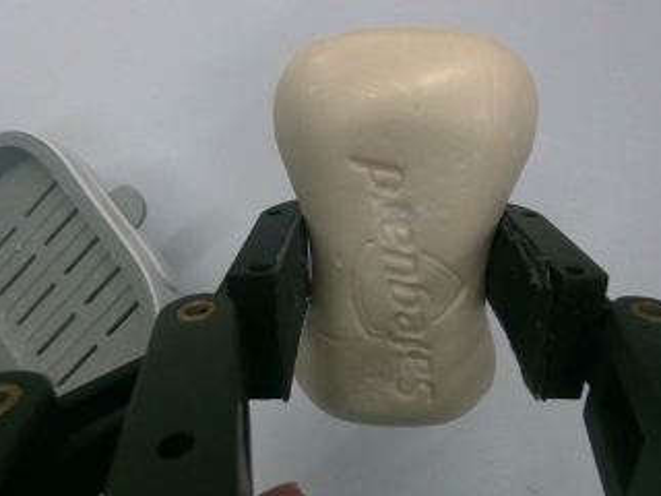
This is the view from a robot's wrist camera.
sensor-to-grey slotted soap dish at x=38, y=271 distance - 20.0 cm
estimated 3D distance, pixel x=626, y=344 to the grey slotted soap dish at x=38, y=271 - 21.6 cm
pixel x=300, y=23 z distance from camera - 25.4 cm
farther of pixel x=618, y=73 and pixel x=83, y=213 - pixel x=618, y=73
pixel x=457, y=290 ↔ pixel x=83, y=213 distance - 15.0 cm
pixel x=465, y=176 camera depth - 8.7 cm
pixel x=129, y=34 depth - 26.3 cm
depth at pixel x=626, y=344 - 6.4 cm
